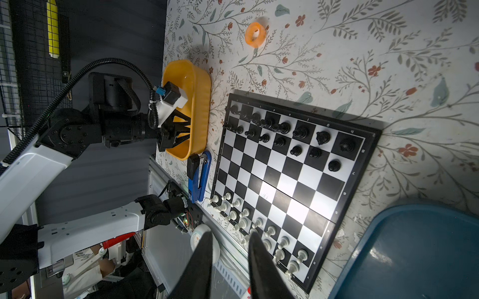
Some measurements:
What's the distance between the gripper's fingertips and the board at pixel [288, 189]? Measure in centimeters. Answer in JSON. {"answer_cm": 23.8}
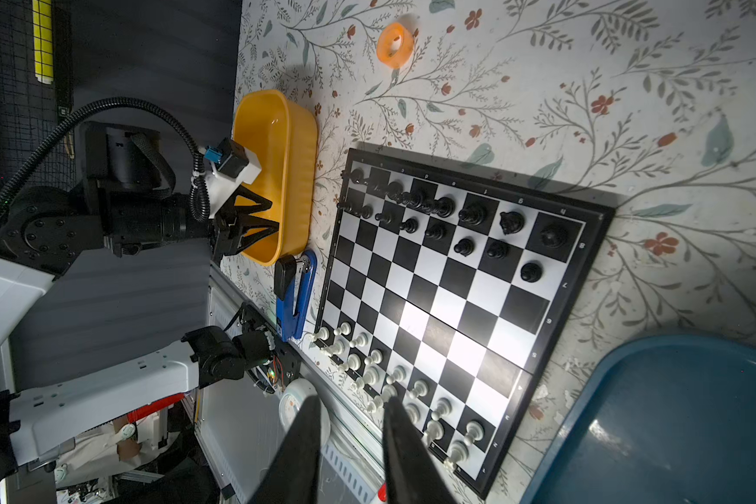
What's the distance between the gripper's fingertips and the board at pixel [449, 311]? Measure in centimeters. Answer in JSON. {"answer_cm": 23.3}
